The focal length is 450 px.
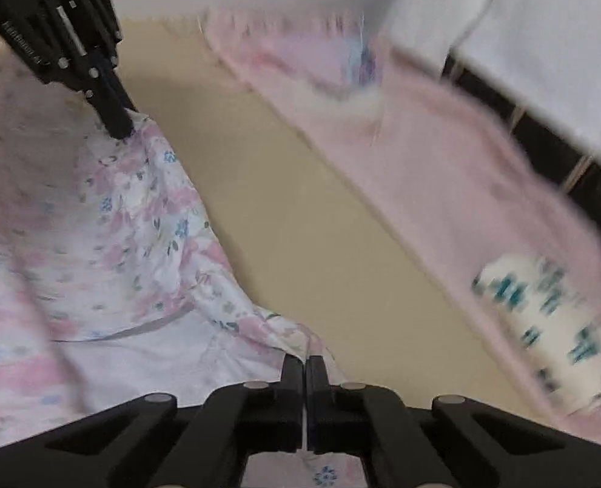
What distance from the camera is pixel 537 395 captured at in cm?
32.3

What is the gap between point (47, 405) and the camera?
0.195 metres

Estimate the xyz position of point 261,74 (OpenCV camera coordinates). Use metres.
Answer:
(-0.049, -0.214, 0.539)

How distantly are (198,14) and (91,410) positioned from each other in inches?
24.46

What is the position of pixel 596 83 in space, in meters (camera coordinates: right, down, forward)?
(0.370, -0.205, 0.452)

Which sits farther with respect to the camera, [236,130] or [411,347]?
[236,130]

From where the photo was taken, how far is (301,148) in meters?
0.467

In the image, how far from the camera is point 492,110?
2.056ft

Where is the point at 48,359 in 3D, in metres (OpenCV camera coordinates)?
(-0.138, 0.062, 0.213)

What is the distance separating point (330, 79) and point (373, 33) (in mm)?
262

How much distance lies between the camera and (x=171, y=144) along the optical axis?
0.393m

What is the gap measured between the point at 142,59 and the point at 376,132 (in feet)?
0.971

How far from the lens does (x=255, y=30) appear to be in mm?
648

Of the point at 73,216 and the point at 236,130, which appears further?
the point at 236,130

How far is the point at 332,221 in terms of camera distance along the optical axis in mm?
400

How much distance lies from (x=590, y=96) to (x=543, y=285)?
0.945 ft

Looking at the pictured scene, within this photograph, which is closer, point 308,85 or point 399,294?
point 399,294

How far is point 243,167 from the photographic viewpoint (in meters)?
0.408

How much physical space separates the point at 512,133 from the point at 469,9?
199 mm

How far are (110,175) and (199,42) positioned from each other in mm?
349

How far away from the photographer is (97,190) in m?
0.314

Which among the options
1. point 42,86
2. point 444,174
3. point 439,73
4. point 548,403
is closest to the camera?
point 548,403

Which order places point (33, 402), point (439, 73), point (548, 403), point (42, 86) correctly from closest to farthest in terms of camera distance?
point (33, 402)
point (548, 403)
point (42, 86)
point (439, 73)
